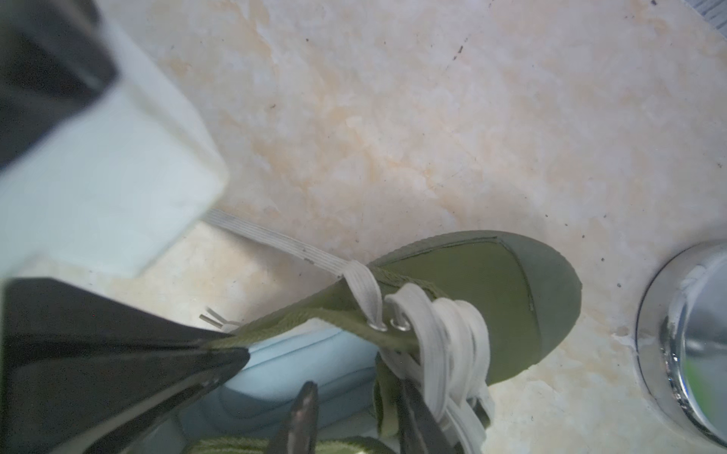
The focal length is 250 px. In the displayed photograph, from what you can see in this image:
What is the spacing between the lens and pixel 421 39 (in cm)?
20.3

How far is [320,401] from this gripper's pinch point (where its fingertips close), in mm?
70

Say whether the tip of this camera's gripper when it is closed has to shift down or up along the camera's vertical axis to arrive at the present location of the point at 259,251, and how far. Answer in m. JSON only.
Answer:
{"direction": "up", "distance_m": 0.041}

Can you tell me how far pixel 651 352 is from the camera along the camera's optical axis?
0.201 metres

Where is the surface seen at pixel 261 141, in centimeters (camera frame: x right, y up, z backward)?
(-7.6, 6.9, -19.7)

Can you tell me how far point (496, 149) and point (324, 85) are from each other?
0.473 feet

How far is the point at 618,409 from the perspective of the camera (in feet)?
0.656

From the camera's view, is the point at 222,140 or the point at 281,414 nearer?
the point at 281,414

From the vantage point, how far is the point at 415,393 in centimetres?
8.4

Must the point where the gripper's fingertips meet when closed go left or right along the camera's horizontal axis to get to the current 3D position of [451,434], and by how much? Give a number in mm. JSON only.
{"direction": "right", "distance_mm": 31}

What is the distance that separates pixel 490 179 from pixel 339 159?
0.396 ft

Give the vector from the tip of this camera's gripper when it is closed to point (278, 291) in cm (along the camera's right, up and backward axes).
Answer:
(-6.2, 1.2, -10.0)

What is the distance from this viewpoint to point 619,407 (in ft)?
0.656

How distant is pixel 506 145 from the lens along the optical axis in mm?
203

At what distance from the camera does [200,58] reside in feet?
0.644

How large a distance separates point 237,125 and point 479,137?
190mm

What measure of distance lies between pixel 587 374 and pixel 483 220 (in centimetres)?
14.0

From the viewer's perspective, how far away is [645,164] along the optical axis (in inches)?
8.08

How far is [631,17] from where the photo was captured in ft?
0.679

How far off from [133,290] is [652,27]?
0.454 meters

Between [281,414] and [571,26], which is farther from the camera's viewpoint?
[571,26]

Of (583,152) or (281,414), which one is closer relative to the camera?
(281,414)

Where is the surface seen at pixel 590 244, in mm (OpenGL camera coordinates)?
(184, -5, -203)

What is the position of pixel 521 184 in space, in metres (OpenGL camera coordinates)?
(0.129, 0.040, -0.202)

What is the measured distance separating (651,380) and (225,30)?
420 millimetres
